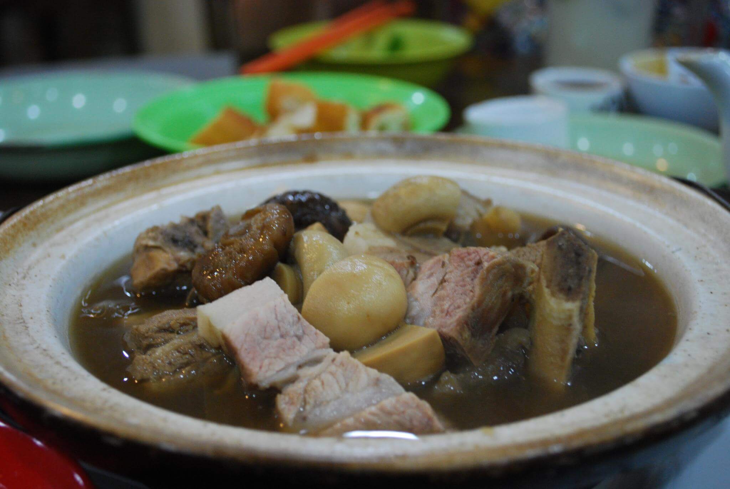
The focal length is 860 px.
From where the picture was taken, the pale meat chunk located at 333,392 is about 23 centimetres away.
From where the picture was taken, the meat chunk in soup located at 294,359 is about 23 centimetres away.
